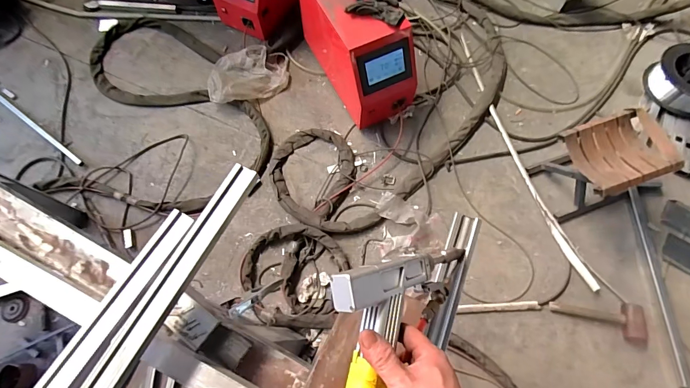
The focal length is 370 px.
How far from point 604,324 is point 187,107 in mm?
1754

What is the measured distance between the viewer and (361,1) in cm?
127.2

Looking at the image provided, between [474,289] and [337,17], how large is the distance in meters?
1.063

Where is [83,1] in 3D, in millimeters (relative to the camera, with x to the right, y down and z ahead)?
(-1295, -956, 1808)

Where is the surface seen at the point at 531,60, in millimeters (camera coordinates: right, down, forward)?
(828, -593, 1621)

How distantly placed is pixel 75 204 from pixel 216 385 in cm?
113.5

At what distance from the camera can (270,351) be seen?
64.4 cm

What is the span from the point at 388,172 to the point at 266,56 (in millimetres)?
750

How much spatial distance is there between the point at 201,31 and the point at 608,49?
1.846m

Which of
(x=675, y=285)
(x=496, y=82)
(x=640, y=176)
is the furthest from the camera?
(x=496, y=82)

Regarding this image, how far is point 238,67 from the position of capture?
1.558 m

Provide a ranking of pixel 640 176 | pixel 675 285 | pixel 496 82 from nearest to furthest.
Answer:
pixel 640 176
pixel 675 285
pixel 496 82

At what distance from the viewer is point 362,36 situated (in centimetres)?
124.4

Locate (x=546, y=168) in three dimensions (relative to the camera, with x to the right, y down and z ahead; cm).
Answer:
(76.1, -9.5, 137.7)

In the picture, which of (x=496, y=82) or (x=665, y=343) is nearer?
(x=665, y=343)

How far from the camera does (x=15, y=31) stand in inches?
66.82

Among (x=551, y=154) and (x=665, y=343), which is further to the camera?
(x=551, y=154)

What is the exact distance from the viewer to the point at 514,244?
51.78 inches

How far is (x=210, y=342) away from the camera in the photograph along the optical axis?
0.673m

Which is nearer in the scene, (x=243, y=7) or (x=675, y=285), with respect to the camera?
(x=675, y=285)

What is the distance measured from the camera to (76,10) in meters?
1.764

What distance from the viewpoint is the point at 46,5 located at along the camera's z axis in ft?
5.737

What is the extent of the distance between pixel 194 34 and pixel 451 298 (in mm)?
1709
